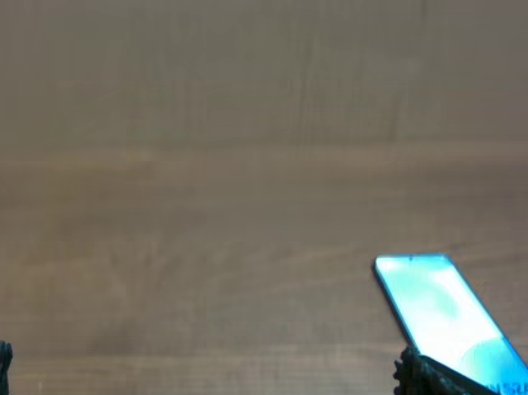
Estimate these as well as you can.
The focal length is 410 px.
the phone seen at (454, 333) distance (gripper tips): 312 millimeters
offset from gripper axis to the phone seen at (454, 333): 200 millimeters to the right, 150 millimeters down
